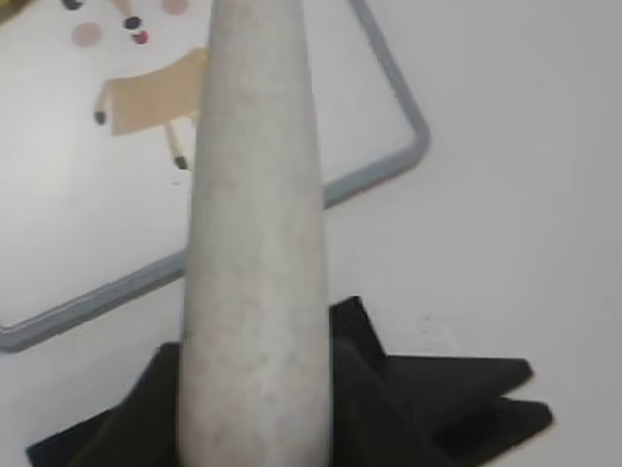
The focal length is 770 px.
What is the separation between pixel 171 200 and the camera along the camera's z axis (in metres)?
0.328

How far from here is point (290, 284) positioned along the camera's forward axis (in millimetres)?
92

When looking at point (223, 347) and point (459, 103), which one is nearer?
point (223, 347)

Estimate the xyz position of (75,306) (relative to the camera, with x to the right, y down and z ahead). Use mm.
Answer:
(-95, 29, 309)

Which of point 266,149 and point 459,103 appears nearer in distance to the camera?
point 266,149

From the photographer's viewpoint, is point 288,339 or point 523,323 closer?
point 288,339

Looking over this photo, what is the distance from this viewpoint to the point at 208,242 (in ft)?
0.309

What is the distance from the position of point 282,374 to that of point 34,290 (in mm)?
243

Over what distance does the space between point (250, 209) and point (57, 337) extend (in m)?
0.242

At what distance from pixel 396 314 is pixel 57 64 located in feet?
0.605

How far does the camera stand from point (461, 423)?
232mm

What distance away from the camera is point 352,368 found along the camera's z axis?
0.106m

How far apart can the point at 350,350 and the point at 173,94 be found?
0.245 meters

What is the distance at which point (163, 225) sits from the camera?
12.81 inches

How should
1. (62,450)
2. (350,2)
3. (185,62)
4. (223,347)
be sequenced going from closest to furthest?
1. (223,347)
2. (62,450)
3. (185,62)
4. (350,2)

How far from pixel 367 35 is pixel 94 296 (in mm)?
175

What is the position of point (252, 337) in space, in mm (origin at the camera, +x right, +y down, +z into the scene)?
(-7, 12, 88)

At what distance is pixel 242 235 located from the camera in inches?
3.65

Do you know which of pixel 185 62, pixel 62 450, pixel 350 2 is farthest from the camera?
pixel 350 2

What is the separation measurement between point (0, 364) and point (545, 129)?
277 mm

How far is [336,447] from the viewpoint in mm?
92

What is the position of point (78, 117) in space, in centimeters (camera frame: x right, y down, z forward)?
(-9.8, -4.9, 32.2)

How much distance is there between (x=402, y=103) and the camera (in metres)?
0.368
